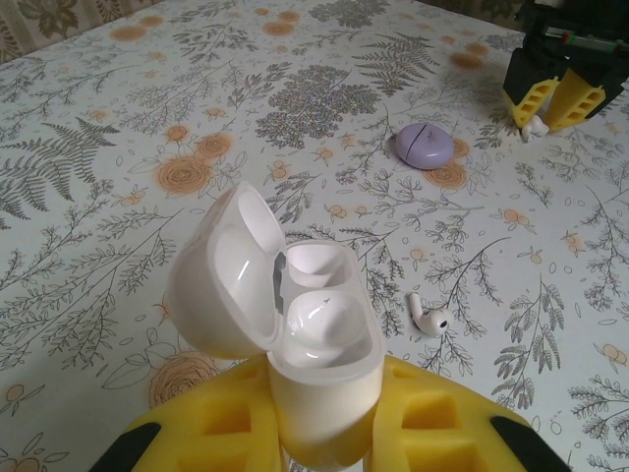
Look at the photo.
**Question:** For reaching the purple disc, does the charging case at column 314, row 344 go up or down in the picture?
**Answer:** up

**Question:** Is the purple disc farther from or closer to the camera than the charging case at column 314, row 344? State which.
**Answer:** farther

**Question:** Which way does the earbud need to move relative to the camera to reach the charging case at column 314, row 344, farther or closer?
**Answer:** closer

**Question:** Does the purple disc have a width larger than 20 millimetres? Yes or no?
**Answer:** yes

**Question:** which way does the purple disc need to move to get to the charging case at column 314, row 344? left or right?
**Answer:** left

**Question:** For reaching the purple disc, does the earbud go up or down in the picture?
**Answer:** up

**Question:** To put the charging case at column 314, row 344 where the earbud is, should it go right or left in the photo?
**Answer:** right

